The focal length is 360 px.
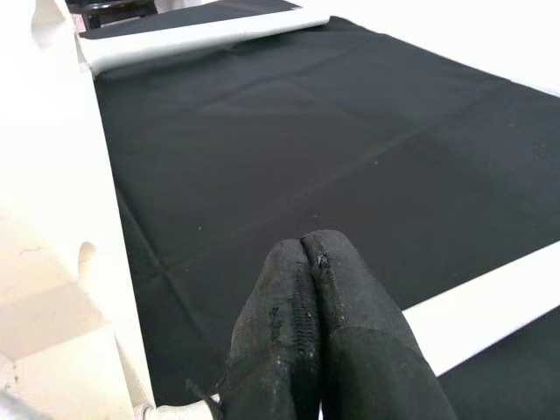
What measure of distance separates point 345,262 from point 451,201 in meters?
0.347

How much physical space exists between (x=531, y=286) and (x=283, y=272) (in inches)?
11.17

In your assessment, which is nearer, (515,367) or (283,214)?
(515,367)

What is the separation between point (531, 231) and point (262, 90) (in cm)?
44.2

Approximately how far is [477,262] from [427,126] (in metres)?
0.247

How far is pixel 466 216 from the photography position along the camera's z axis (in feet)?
1.186

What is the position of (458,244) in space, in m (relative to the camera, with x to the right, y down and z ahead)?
(0.164, 0.033, 0.332)

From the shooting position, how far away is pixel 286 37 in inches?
30.68

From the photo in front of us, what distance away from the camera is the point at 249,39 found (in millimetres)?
757

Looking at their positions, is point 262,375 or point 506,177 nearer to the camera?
point 262,375

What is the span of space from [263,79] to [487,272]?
49.3 cm

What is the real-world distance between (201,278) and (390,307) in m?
0.260

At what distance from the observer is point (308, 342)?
0.062 m

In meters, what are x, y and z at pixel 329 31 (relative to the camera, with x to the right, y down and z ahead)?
(0.104, -0.397, 0.795)

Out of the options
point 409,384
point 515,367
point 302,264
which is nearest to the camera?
point 409,384

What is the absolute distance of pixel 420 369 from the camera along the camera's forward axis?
0.058 metres

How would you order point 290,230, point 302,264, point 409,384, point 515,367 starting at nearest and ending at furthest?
point 409,384, point 302,264, point 515,367, point 290,230

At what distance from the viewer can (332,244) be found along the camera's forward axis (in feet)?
0.269

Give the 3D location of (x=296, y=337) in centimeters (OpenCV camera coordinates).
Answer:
(0.2, 2.2, 6.1)

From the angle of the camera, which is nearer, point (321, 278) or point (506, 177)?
point (321, 278)

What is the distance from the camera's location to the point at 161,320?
27.5 centimetres

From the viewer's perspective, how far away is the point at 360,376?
0.057 meters

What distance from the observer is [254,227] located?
1.174 feet
